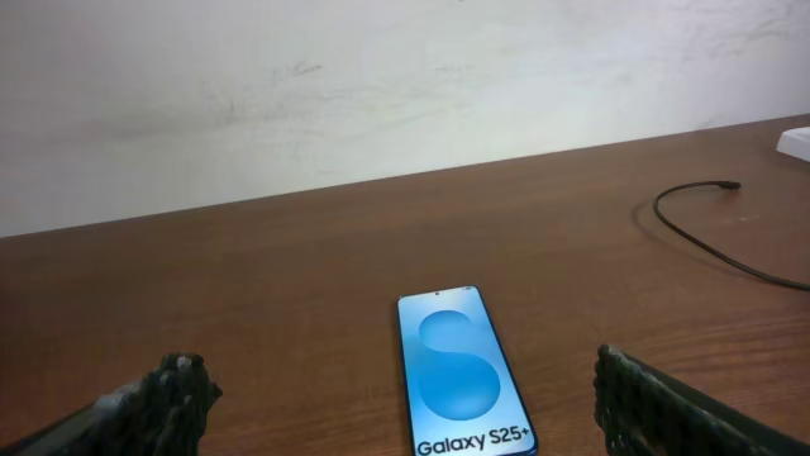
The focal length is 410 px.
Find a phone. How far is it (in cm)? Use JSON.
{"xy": [468, 416], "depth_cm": 26.8}
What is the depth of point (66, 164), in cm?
57.8
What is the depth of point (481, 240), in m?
0.457
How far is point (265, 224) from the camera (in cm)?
54.7
